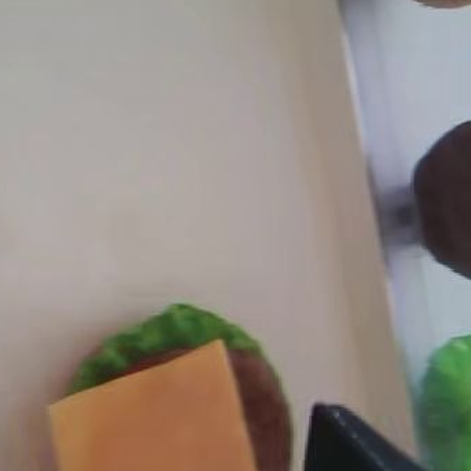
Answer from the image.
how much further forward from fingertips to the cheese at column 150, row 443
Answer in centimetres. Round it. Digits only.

13

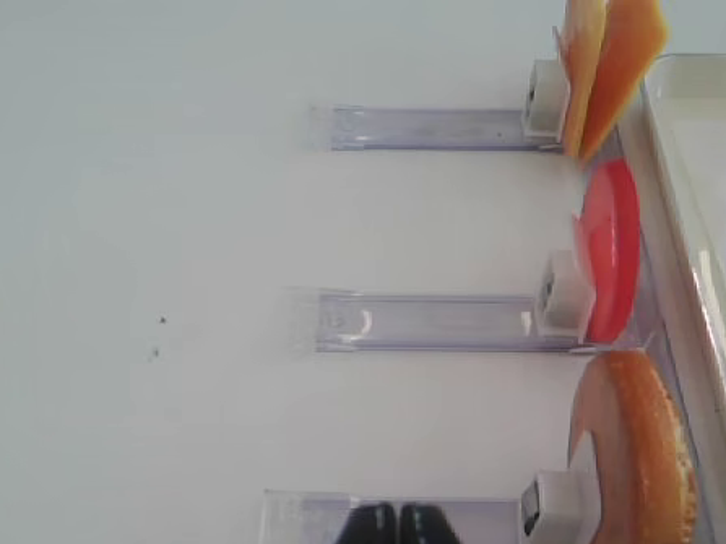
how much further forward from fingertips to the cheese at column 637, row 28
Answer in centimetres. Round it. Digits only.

33

